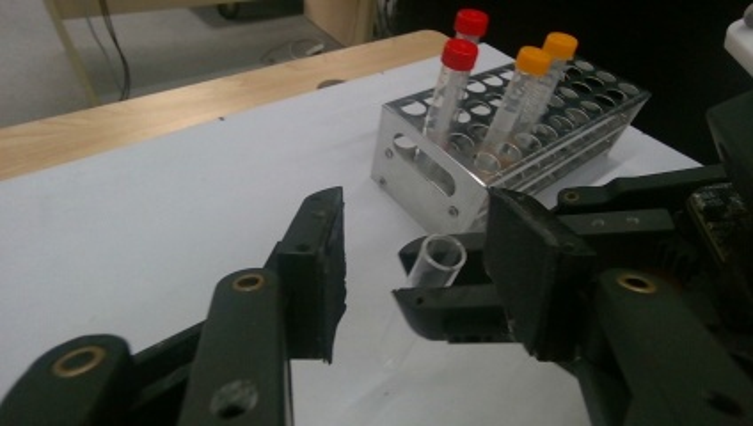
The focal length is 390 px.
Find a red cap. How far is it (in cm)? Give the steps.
Location: (460, 50)
Opposite edges: (443, 55), (476, 55)
Apparent size = 476 - 443 = 33 px
Physical size ~ 2.0 cm
Distance from the camera = focal length * physical size / apparent size = 390 * 2.0 / 33 = 23.6 cm
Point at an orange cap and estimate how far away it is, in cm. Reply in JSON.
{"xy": [560, 43], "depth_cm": 26.6}
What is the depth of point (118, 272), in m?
0.24
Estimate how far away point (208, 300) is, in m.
0.24
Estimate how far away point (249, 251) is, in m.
0.27
